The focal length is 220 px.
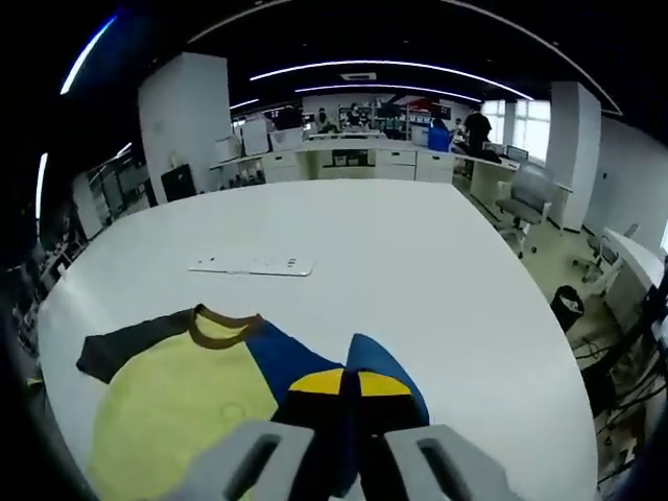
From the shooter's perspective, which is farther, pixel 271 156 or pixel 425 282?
pixel 271 156

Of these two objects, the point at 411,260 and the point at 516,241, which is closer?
the point at 411,260

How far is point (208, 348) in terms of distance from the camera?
9.83 inches

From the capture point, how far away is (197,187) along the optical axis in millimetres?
2050

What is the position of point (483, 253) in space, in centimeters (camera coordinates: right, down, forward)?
(30.4, -3.3, 41.6)

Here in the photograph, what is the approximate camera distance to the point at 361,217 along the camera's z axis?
0.56 m

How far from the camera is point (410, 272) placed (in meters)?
0.38

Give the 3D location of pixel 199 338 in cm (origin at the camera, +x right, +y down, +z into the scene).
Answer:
(-21.3, 10.4, 26.0)

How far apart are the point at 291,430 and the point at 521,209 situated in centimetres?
240.2

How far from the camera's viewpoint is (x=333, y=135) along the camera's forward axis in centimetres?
410.4

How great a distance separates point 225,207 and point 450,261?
0.75m

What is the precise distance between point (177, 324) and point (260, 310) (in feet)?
0.50

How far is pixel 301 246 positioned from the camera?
45.5cm

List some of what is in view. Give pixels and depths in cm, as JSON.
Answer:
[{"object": "brown collar", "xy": [218, 319], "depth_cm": 29.0}, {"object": "office chair", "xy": [525, 198], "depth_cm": 162.7}, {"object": "thin white strip", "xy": [252, 265], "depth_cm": 41.0}]

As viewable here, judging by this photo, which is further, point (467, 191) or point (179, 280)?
point (467, 191)

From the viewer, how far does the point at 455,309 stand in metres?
0.30

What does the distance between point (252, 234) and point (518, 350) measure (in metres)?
0.60

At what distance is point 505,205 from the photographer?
1677 mm
